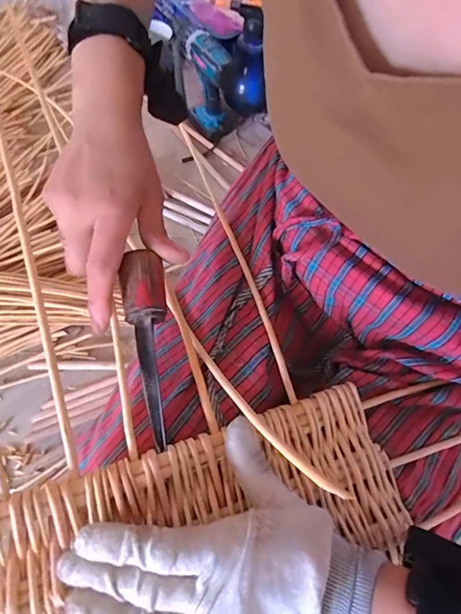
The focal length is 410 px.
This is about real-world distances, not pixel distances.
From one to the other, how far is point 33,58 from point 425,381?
123.2 centimetres

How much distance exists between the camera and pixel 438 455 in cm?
34.5

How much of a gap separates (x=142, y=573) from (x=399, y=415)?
244 millimetres

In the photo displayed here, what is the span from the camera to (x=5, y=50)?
107.4cm

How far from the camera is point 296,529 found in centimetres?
25.1

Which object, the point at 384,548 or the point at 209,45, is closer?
the point at 384,548

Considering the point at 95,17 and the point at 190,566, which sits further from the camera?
the point at 95,17

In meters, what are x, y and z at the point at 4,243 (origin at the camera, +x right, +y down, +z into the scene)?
(-0.450, -0.128, 0.810)

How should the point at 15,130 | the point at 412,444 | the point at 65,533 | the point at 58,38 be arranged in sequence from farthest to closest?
1. the point at 58,38
2. the point at 15,130
3. the point at 412,444
4. the point at 65,533

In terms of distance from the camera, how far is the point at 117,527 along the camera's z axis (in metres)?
0.24

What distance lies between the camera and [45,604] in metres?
0.24

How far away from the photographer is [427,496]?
328 mm

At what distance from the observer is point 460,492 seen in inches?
13.32

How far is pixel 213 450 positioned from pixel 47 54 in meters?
1.20

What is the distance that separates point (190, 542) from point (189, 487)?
0.05 meters

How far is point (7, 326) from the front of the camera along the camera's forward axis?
0.77 meters

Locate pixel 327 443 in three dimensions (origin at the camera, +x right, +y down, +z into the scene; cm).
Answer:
(7.7, 10.8, 32.1)

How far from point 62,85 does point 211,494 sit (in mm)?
1127

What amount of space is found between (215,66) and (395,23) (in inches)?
30.42

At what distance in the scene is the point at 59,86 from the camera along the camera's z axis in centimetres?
105.3

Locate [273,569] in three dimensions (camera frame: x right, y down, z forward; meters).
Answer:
(0.025, 0.152, 0.235)

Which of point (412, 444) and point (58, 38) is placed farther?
point (58, 38)

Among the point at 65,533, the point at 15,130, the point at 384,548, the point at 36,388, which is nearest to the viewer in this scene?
the point at 65,533
